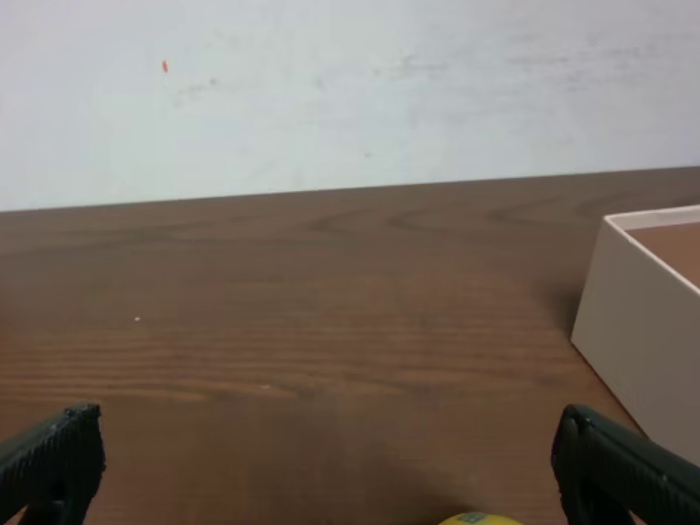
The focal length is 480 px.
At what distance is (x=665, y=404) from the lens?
0.264 metres

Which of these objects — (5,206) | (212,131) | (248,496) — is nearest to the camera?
(248,496)

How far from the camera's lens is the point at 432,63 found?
52.7 centimetres

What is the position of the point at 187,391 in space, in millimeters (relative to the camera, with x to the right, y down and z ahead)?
(-115, 91, 328)

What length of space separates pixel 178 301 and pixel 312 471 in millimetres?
218

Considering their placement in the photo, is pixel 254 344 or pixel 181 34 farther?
pixel 181 34

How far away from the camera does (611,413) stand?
30.0cm

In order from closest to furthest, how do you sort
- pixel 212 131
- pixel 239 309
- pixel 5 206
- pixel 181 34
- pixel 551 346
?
1. pixel 551 346
2. pixel 239 309
3. pixel 181 34
4. pixel 212 131
5. pixel 5 206

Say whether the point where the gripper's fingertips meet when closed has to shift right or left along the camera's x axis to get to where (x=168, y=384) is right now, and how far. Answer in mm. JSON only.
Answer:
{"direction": "left", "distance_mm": 125}

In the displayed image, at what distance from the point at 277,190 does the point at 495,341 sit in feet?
1.145

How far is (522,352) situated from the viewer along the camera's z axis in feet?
1.144

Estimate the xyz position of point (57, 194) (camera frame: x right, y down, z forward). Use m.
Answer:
(-0.385, -0.089, 0.597)

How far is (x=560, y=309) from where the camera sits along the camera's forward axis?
15.26 inches

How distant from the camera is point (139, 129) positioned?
55.3cm

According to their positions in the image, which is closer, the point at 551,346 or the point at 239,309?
the point at 551,346

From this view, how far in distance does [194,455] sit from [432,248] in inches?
11.52

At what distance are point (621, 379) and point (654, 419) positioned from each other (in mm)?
29

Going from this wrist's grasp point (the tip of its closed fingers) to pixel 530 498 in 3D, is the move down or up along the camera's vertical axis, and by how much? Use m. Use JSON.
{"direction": "down", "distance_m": 0.091}

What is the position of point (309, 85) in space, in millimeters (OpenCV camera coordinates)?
(-46, -200, 533)

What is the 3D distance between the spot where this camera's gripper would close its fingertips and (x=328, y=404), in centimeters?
22.7

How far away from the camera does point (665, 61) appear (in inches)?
21.21

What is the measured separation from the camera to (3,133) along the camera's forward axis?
551 millimetres

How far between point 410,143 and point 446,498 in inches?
16.47

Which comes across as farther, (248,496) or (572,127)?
(572,127)

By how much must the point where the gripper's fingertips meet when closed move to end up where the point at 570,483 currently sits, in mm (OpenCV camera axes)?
(50, 10, 0)

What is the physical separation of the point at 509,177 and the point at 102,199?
0.524 m

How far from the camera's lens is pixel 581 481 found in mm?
90
